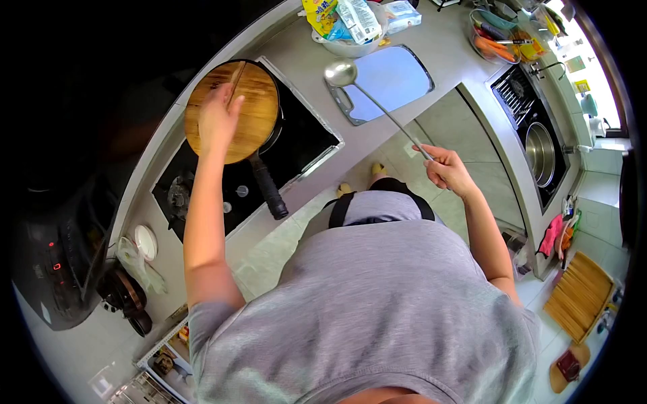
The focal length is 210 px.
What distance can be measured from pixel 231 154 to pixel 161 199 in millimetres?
536

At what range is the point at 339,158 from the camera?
2.039 feet

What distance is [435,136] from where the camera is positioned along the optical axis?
3.509 ft

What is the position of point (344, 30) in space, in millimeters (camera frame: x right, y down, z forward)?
(79, -536, 485)

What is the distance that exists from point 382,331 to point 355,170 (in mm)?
1321

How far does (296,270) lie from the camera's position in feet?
0.78

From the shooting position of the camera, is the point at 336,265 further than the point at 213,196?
No

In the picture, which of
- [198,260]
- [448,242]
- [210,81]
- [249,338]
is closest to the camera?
[249,338]

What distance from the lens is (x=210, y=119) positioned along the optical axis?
312mm

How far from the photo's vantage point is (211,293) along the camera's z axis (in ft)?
0.97

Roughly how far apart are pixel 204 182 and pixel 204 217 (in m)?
0.06

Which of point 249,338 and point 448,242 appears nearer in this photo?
point 249,338

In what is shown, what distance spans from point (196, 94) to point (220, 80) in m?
0.09

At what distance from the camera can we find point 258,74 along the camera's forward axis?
484 mm

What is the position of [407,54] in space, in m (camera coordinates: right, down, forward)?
(0.302, -0.506, 0.538)

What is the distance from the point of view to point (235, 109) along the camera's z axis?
1.124 feet

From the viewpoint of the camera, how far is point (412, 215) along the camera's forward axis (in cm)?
34.2

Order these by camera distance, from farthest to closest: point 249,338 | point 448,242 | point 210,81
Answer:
point 210,81 → point 448,242 → point 249,338

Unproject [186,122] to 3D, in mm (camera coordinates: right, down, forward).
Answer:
(-406, -236, 502)

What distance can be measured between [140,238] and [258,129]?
917mm

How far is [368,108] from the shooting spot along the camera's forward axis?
0.60 metres

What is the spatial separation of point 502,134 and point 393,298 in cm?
78.8

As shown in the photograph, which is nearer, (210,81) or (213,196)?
(213,196)
